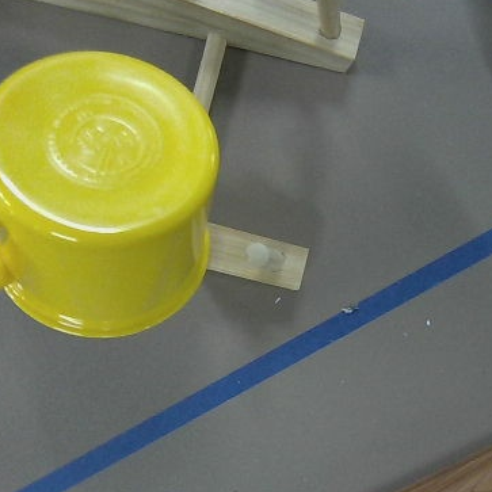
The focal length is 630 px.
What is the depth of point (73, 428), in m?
0.277
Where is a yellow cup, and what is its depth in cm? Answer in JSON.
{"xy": [98, 157], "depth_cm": 17.5}
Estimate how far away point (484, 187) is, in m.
0.279
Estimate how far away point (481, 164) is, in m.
0.280
